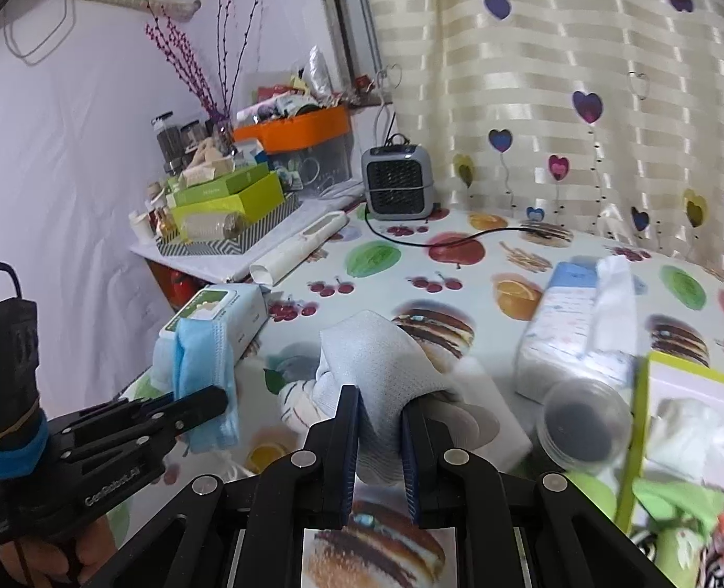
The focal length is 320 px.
**Question:** distance the white sock seen at (x=377, y=362) and the point at (x=157, y=209)
**Answer:** ~90.9 centimetres

**Question:** distance the point at (x=184, y=89) and the point at (x=495, y=218)
**Answer:** ~110.3 centimetres

**Question:** distance the point at (x=205, y=478) and the point at (x=302, y=192)
**Answer:** ~77.5 centimetres

**Question:** distance the point at (x=331, y=462) and the point at (x=420, y=511)
**Answer:** ~2.8 centimetres

**Question:** distance camera the white sock seen at (x=377, y=362)
**Answer:** ~12.0 centimetres

